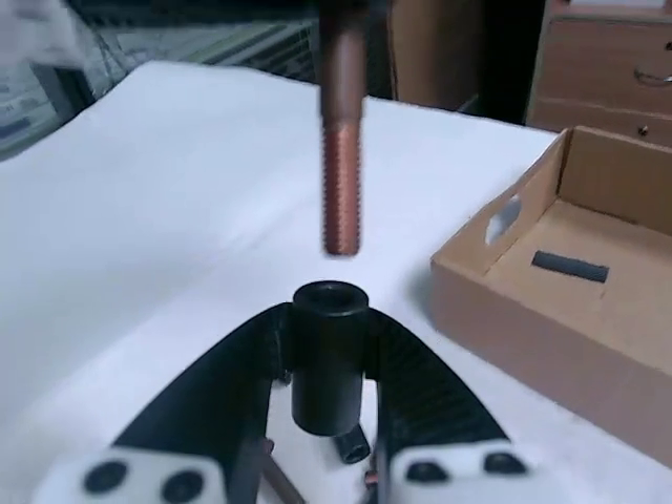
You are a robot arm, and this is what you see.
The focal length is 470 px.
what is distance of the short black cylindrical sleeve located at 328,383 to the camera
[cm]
about 13.0 centimeters
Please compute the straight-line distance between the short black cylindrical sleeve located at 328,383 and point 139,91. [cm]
about 74.2 centimeters
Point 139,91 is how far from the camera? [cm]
about 73.8 centimeters
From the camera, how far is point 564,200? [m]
about 0.410 meters
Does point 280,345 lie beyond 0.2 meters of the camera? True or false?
false
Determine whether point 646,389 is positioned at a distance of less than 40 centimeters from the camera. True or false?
true
